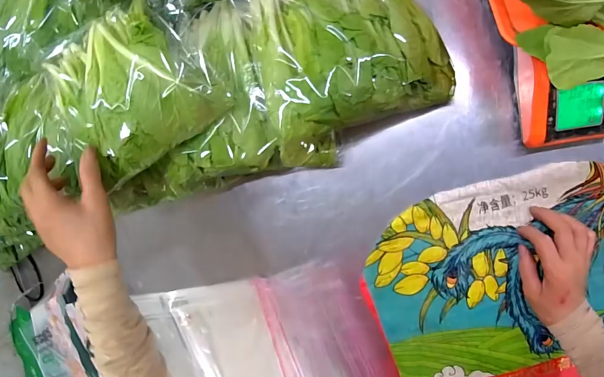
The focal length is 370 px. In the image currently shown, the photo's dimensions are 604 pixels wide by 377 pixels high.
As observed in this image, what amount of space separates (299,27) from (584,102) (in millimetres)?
290

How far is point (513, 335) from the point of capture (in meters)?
0.371

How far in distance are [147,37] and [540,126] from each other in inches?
15.43

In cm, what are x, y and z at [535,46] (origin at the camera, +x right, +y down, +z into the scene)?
(18.0, -12.1, 23.8)

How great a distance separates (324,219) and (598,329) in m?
0.348

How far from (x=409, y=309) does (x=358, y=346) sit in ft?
0.272

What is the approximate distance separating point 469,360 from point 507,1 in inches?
15.95

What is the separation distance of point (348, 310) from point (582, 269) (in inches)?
11.08

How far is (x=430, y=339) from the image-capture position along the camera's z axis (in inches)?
15.93

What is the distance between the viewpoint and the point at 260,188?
463 millimetres

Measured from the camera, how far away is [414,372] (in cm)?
40.8

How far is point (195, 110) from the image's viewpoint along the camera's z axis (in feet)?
1.115

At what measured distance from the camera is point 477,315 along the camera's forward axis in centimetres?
38.3

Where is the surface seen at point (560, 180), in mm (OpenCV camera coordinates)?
(278, -16, 331)

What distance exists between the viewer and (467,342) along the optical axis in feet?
1.272

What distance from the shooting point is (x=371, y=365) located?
429 millimetres

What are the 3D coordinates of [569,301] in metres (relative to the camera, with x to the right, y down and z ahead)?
(0.281, 0.114, 0.302)

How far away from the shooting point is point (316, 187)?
17.27 inches
